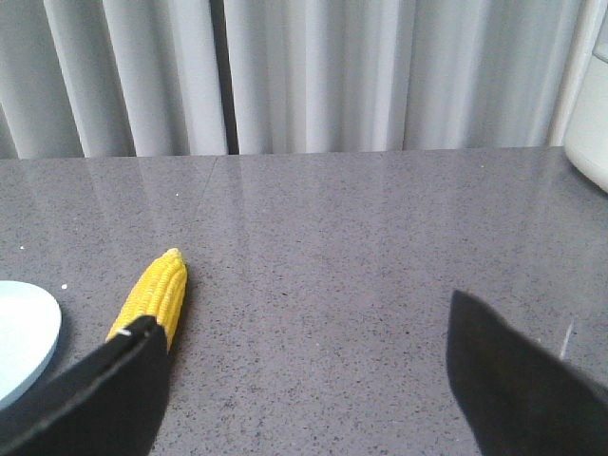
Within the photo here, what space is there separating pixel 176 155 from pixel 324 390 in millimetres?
558

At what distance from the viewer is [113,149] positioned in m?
0.796

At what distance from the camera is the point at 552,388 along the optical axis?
0.249 ft

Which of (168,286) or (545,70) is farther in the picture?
(545,70)

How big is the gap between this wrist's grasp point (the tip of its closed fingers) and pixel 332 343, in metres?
0.311

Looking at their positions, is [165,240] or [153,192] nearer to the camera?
[165,240]

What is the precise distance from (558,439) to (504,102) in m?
0.782

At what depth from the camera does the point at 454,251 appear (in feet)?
1.750

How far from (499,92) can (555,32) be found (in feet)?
0.362

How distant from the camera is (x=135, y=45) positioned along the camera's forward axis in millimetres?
704

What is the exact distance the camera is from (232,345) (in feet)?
1.370

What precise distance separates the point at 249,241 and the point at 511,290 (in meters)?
0.290

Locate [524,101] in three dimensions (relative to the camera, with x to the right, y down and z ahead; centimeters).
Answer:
(35.9, -18.6, 75.8)

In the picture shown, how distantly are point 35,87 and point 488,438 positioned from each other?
0.822 m

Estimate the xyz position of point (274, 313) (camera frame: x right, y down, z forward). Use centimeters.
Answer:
(-2.6, 9.3, 45.0)

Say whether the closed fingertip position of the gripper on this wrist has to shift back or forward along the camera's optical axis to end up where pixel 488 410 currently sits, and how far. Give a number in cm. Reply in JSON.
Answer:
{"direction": "back", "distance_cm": 2.1}

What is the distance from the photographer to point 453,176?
0.698 meters

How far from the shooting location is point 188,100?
2.456 feet

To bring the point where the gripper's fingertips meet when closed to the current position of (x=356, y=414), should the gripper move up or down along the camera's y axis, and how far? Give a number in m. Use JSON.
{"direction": "down", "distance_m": 0.117}

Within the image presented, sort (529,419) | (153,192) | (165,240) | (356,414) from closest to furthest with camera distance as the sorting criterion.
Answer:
(529,419)
(356,414)
(165,240)
(153,192)

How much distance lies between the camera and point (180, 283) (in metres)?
0.449

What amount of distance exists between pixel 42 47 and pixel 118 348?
2.511 ft

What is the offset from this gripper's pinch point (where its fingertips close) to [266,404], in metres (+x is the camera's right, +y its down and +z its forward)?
(-0.030, 0.113, 0.248)

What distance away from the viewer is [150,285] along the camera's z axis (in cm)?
42.0

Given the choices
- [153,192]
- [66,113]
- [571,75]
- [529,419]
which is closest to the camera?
[529,419]

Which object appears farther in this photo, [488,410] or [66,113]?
[66,113]

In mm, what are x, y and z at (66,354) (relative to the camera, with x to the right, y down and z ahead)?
(-205, 120, 412)
